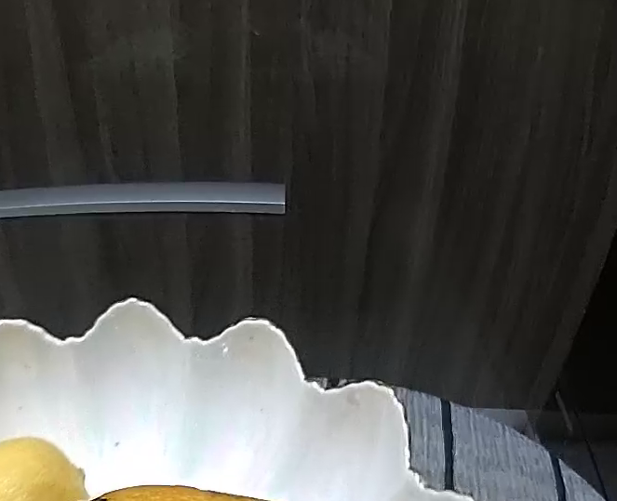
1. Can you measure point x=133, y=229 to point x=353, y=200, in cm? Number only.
26.3
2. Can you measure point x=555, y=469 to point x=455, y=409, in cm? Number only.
6.7
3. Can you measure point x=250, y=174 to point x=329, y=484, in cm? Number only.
47.8
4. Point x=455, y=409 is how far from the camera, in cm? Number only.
31.0
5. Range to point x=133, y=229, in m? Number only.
0.677
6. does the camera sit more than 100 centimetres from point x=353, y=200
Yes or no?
No
